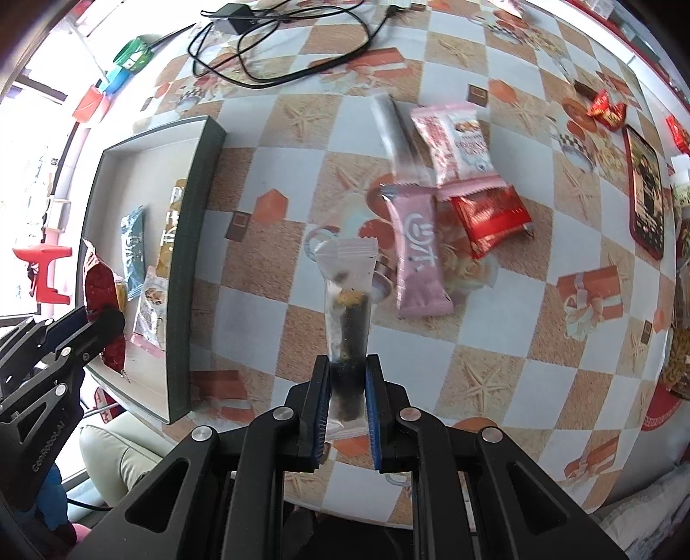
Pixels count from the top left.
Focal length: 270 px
1. I'd like the distance from the camera to the spot at (519, 397). Answer in centimeters. Tell me briefly.
I'd estimate 18 cm.
2. I'd like the distance from the camera to the spot at (487, 135). Answer in centimeters. Tell me briefly.
I'd estimate 17 cm.
3. I'd like the distance from the camera to the spot at (527, 399). Answer in centimeters. Tell me briefly.
I'd estimate 18 cm.
4. I'd like the distance from the camera to the spot at (174, 295). Answer in centimeters. Tell me briefly.
I'd estimate 19 cm.
5. I'd like the distance from the camera to the spot at (197, 294). Answer in centimeters. Tell me briefly.
I'd estimate 21 cm.
6. I'd like the distance from the camera to the spot at (214, 200). Answer in centimeters. Tell me briefly.
I'd estimate 21 cm.
